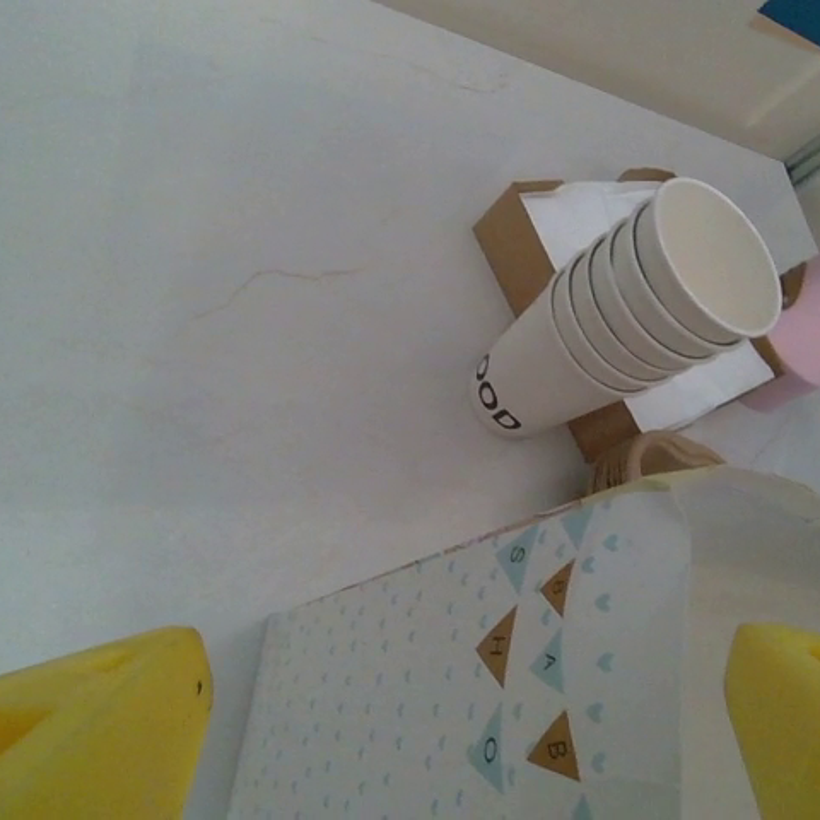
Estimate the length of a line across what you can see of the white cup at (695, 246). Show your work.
Actual size ≈ 8.3 cm
Endpoints: (658, 190), (755, 336)
Size in pixels = √((755 − 658)² + (336 − 190)²) = 175 px
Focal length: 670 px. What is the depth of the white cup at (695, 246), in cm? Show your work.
Distance = focal length × actual size ÷ size in pixels = 670 × 8.3 ÷ 175 = 31.8 cm
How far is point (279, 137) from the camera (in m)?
0.46
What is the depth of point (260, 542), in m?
0.35
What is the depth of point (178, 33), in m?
0.45
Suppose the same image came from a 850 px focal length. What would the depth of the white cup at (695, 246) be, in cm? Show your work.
Distance = focal length × actual size ÷ size in pixels = 850 × 8.3 ÷ 175 = 40.3 cm
